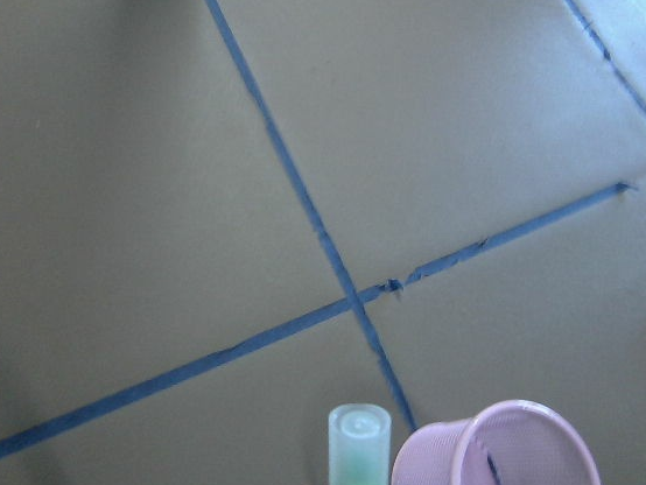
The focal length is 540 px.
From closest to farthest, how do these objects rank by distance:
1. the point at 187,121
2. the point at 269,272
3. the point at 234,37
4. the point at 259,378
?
the point at 259,378 → the point at 269,272 → the point at 187,121 → the point at 234,37

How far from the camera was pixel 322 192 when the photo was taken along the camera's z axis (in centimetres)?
43.8

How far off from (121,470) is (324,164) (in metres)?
0.265

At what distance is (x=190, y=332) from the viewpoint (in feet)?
1.229

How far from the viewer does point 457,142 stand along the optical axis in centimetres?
49.0

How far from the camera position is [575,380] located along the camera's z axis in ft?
1.409

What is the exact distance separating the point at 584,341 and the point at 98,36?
0.470 m

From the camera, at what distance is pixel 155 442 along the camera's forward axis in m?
0.345

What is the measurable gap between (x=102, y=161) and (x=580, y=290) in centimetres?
40.1

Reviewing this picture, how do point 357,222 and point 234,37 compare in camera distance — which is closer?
point 357,222

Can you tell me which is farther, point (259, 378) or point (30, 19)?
point (30, 19)

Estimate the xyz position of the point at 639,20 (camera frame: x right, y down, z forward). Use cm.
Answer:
(36.3, -25.5, 61.7)

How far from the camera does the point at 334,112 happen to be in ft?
1.542

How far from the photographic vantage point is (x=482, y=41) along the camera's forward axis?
54.5cm

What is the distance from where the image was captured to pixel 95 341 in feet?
1.175

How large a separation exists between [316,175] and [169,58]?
0.158m

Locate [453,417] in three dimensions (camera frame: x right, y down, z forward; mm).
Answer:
(94, 127, 395)

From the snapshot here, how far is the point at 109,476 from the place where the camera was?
1.089ft

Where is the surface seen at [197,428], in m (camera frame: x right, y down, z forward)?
(-0.081, 0.121, 0.353)

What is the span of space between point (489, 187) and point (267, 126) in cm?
20.1

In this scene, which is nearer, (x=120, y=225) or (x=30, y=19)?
(x=120, y=225)

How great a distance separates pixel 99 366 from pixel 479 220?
1.038 ft

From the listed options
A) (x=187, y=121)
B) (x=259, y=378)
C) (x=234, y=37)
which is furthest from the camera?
(x=234, y=37)
